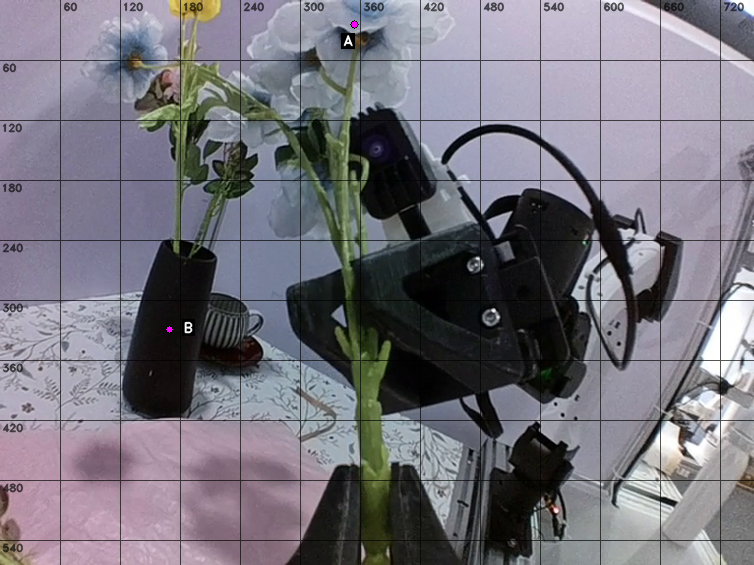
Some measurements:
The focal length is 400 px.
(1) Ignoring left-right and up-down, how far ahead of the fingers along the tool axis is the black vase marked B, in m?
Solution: 0.282 meters
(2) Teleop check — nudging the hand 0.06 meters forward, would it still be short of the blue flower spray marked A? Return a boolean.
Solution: true
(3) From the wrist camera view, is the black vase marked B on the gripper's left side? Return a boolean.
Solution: true
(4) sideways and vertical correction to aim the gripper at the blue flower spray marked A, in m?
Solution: left: 0.008 meters and up: 0.117 meters
